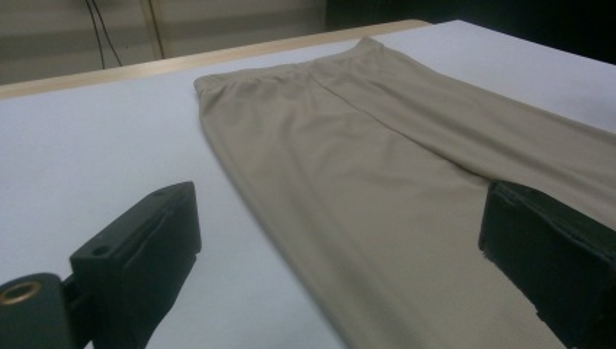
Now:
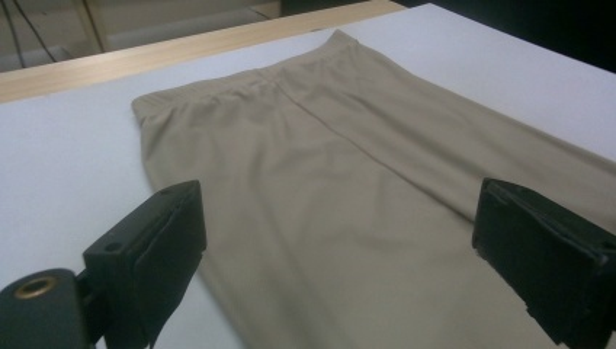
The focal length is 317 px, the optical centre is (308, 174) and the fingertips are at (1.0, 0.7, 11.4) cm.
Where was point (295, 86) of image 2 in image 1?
[324, 75]
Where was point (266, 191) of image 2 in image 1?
[293, 143]
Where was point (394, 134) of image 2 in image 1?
[407, 110]
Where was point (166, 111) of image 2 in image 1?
[219, 86]
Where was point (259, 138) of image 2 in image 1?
[290, 108]
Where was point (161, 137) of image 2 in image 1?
[214, 103]
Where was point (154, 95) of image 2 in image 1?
[211, 76]
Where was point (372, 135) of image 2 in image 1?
[387, 111]
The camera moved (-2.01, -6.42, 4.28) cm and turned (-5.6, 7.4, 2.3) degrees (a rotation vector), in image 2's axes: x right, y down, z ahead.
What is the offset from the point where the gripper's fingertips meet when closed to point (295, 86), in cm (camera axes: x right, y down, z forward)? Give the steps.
In image 1: (324, 75)
Lens distortion: small
With the camera's turn undone = (324, 75) rotated by (5.6, -7.4, -2.3) degrees = (278, 40)
Disparity in y = 40 - 86 = -46 px
Pixels from centre = 40 - 174 = -134 px
Depth = (focal length · move down - pixels from centre · move ahead) / disparity = (317 · (-6.42) - (-134) · 4.28) / (-46) = (-2035.14 - (-573.52)) / (-46) = -1461.62 / (-46) = 31.8 cm
Right of the camera = (x - centre x) · depth / focal length = (295 - 308) · 31.8 / 317 = -1.3 cm
Down from the camera = (y - centre y) · depth / focal length = (86 - 174) · 31.8 / 317 = -8.8 cm
Offset = (right, down, depth) - fingertips = (-1.3, -8.8, 31.8) - (1.0, 0.7, 11.4) = (-2.3, -9.5, 20.4) cm
Between the fingers? no
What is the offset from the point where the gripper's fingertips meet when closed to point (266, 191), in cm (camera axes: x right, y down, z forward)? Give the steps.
In image 1: (293, 143)
Lens distortion: small
With the camera's turn undone = (293, 143) rotated by (5.6, -7.4, -2.3) degrees = (249, 112)
Disparity in y = 112 - 191 = -79 px
Pixels from centre = 112 - 174 = -62 px
Depth = (focal length · move down - pixels from centre · move ahead) / disparity = (317 · (-6.42) - (-62) · 4.28) / (-79) = (-2035.14 - (-265.36)) / (-79) = -1769.78 / (-79) = 22.4 cm
Right of the camera = (x - centre x) · depth / focal length = (266 - 308) · 22.4 / 317 = -3.0 cm
Down from the camera = (y - centre y) · depth / focal length = (191 - 174) · 22.4 / 317 = 1.2 cm
Offset = (right, down, depth) - fingertips = (-3.0, 1.2, 22.4) - (1.0, 0.7, 11.4) = (-4.0, 0.5, 11.0) cm
Between the fingers? no
